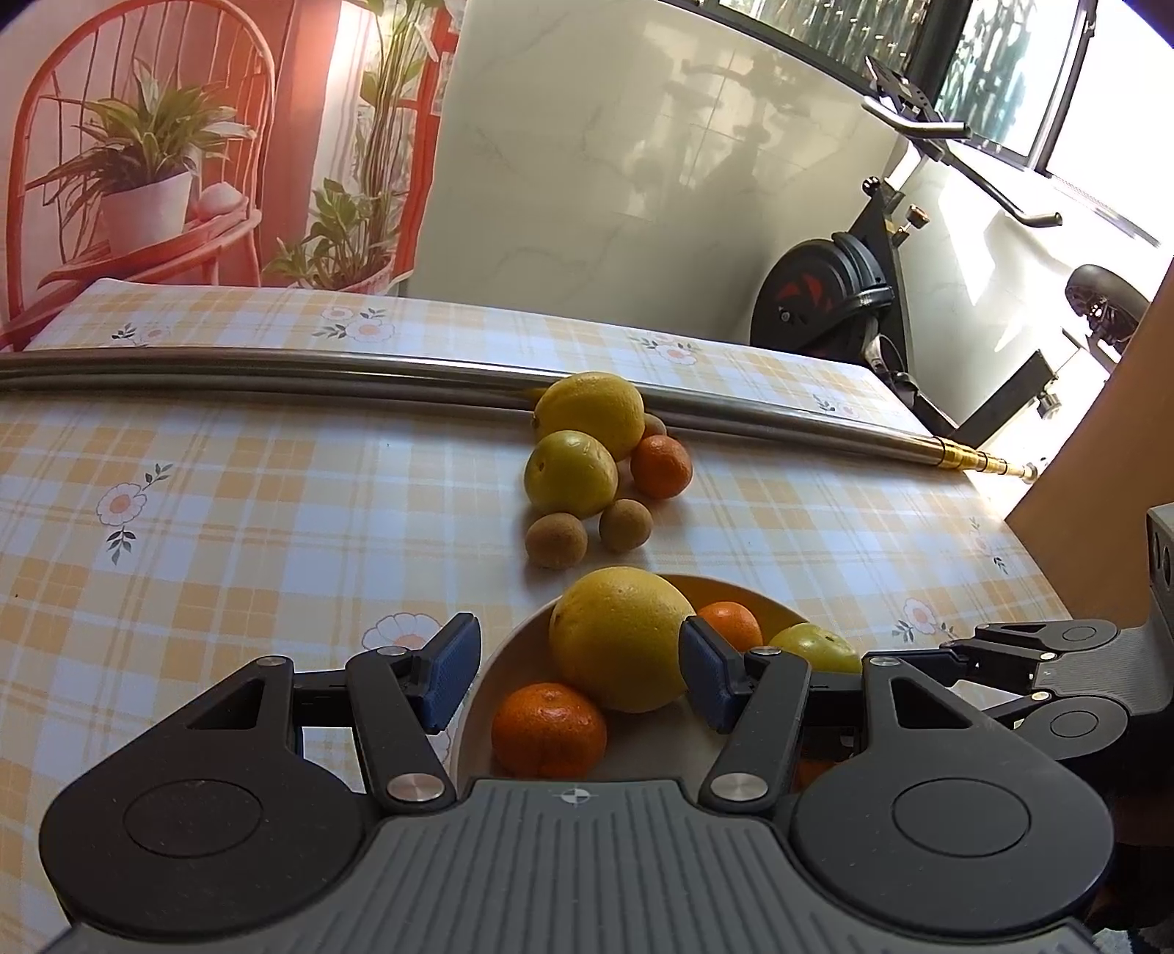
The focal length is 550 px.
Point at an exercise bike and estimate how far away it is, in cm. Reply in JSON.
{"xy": [833, 296], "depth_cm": 113.3}
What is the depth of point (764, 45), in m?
1.006
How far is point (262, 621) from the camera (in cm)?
19.9
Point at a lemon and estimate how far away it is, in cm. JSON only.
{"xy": [617, 621], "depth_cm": 18.5}
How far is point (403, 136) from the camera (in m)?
0.852
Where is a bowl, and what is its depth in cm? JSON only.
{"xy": [666, 743], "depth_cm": 20.5}
